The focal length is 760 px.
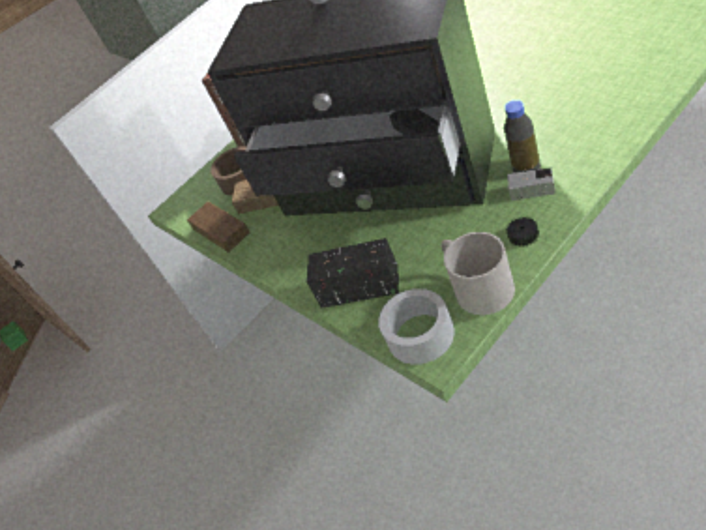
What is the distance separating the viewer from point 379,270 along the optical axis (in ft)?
3.844

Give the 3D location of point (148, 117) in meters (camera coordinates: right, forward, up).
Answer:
(-0.454, 1.678, 0.329)

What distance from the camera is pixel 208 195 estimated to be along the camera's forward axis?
5.040 feet

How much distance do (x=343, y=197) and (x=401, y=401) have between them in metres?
0.677

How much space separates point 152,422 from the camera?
2.019 meters

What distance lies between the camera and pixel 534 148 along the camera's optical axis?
4.125 feet

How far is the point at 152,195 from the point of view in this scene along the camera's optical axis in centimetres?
176.1

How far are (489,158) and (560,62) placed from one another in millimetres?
283

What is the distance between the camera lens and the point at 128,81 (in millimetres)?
1611

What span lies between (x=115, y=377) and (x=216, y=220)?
940 mm

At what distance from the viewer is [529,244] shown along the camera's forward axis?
1.195 meters

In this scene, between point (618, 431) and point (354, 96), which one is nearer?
point (354, 96)

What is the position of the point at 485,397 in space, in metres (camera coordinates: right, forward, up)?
(0.302, 1.761, -0.302)

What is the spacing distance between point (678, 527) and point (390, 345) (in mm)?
754

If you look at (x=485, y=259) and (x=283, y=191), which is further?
(x=283, y=191)

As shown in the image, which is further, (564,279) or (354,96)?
(564,279)

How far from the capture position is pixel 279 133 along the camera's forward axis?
1356 millimetres
